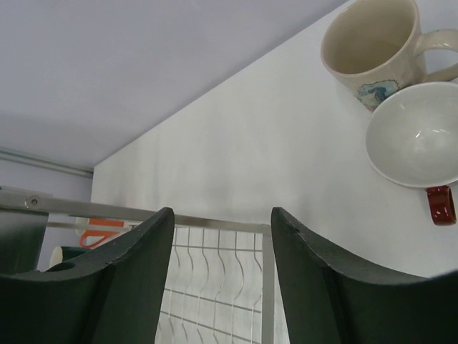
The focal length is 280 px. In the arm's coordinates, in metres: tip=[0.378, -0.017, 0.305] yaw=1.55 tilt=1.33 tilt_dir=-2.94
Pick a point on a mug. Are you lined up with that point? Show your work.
Mug: pixel (374, 44)
Going straight down, the gripper lands at: (374, 253)
Error right in the picture ≈ 0.065 m
Error up in the picture ≈ 0.228 m
Picture right, in the arm's axes = (cos(yaw), sin(yaw)) = (cos(1.55), sin(1.55)) = (0.021, 1.000)
Picture up, in the arm's axes = (-sin(yaw), cos(yaw)) = (-1.000, 0.021)
Move = error right × picture right + error up × picture up = 0.065 × (0.021, 1.000) + 0.228 × (-1.000, 0.021) = (-0.227, 0.070) m
Target = tip + move = (0.378, -0.017) + (-0.227, 0.070) = (0.151, 0.053) m
Distance to move = √((-0.227)² + 0.070²) = 0.238 m
Lined up (within 0.02 m)? 0.238 ≥ 0.02, so no
